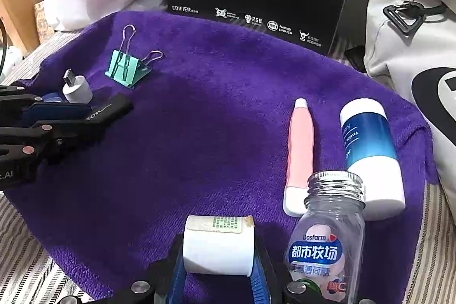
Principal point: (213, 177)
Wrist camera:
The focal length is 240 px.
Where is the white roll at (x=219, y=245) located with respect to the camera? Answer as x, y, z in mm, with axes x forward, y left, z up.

[100, 0, -28]

